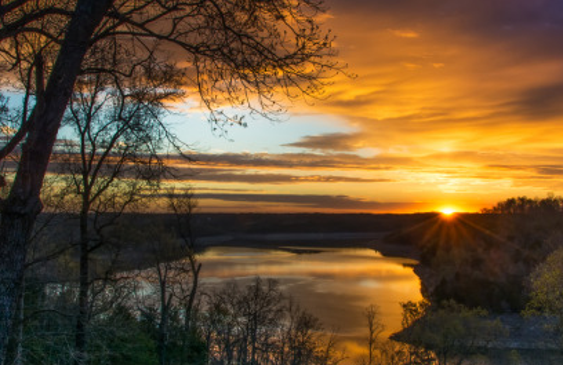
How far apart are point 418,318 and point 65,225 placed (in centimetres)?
2935

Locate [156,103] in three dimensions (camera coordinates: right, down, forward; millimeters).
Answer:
(-1504, -948, 5742)

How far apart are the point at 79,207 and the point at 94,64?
7521 millimetres

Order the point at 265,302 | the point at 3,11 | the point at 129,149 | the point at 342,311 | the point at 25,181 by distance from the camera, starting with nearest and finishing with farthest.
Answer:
the point at 25,181, the point at 3,11, the point at 129,149, the point at 265,302, the point at 342,311

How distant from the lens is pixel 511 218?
79.0 meters

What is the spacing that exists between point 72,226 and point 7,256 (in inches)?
396

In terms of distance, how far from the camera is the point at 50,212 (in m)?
11.8

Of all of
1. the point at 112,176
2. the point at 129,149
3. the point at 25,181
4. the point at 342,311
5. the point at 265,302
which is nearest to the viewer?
the point at 25,181

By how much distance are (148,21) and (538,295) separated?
21622 millimetres

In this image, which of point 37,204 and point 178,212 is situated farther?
point 178,212

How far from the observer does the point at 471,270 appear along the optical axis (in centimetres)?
6150

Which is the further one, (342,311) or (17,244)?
(342,311)

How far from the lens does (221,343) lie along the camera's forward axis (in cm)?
3656

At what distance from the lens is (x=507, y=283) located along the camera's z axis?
2272 inches

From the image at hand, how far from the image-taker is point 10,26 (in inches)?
184

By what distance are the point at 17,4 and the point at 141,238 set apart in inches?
421

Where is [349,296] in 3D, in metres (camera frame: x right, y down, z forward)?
(8.94, 14.98, 63.91)

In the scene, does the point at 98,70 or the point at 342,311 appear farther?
the point at 342,311

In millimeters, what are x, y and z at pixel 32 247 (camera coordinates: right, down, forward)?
(-6382, 1656, 12292)

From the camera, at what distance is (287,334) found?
37442 mm

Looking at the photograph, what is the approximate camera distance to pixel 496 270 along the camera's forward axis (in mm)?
60227

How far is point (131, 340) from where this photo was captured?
65.8 feet

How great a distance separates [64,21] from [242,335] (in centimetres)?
3378
